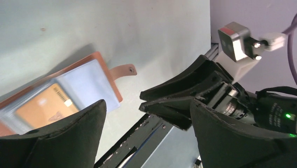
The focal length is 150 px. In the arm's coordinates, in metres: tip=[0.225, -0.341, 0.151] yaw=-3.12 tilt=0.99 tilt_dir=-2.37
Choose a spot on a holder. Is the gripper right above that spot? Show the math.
Holder: pixel (87, 80)
Going straight down, the gripper lands at: (86, 81)
Offset right in the picture ≈ 0.002 m
Offset up in the picture ≈ 0.001 m
Picture right, in the arm's axes = (cos(yaw), sin(yaw)) = (cos(-3.12), sin(-3.12)) = (-1.000, -0.022)
Picture up, in the arm's axes = (-sin(yaw), cos(yaw)) = (0.022, -1.000)
Move = offset right × picture right + offset up × picture up = 0.002 × (-1.000, -0.022) + 0.001 × (0.022, -1.000) = (-0.002, -0.001) m
Goal = tip + move = (0.225, -0.341) + (-0.002, -0.001) = (0.223, -0.342) m
Length of the move = √((-0.002)² + (-0.001)²) = 0.002 m
Lined up (within 0.02 m)? 0.002 < 0.02, so yes
